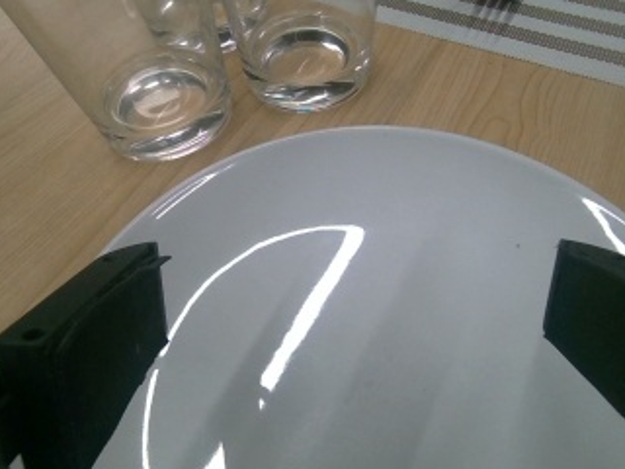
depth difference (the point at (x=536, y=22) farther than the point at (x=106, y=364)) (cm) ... 16.1
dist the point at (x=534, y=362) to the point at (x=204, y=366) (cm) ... 10.3
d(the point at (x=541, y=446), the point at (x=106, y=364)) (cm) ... 11.8
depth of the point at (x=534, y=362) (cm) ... 13.0
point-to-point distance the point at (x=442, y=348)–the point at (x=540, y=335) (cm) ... 3.1
